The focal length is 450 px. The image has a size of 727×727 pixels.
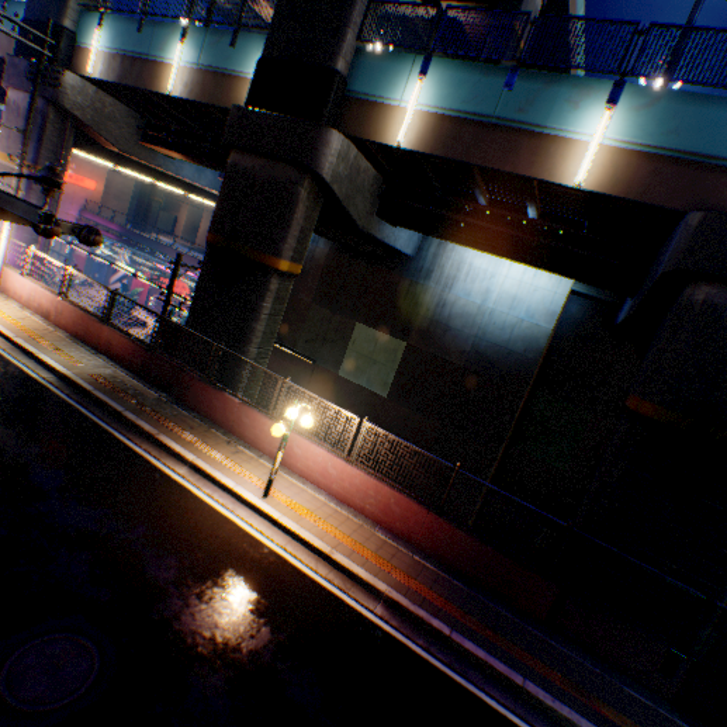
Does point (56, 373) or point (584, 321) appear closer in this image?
point (56, 373)

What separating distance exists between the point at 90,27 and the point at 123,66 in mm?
2896

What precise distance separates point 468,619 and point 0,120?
57.1 meters

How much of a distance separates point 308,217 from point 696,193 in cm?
1034

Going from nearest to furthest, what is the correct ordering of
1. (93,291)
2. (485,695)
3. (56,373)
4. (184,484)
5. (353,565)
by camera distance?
(485,695)
(353,565)
(184,484)
(56,373)
(93,291)

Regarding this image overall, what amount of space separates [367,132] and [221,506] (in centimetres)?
1114

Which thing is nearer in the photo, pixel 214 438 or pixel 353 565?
pixel 353 565

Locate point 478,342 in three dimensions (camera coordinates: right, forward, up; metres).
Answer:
(5.36, 20.91, 0.98)

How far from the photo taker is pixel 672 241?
10.4 m

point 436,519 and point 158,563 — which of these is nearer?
point 158,563

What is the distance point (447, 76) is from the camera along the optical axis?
12.2m

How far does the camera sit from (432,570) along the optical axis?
33.3 feet

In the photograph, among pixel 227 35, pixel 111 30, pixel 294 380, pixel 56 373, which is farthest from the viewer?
pixel 294 380

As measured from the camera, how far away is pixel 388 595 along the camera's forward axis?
8.90m

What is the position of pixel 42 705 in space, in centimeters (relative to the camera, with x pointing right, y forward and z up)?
(-372, 533, -397)

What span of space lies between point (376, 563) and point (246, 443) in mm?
5104

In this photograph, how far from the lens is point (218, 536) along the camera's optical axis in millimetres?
9098

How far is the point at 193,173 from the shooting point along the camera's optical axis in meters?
25.6

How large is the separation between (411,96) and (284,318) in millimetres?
14982

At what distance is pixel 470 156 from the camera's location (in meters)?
12.1

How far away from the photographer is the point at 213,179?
26.9 metres

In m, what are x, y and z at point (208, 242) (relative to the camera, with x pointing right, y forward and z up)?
(-5.28, 15.26, 4.12)

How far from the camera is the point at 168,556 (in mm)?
8145
